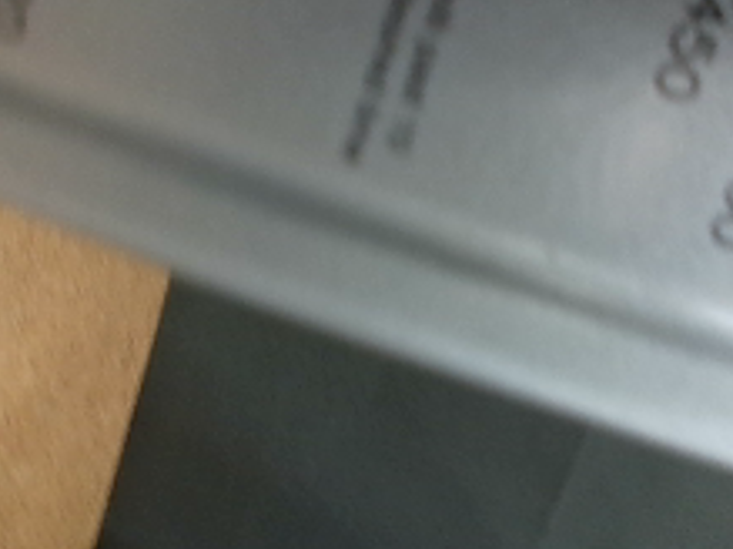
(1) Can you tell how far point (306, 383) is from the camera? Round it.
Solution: roughly 18 in
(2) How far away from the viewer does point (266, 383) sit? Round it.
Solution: roughly 18 in
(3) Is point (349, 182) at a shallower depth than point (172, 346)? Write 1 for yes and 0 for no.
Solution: 1
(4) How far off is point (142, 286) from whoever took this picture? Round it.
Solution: roughly 17 in
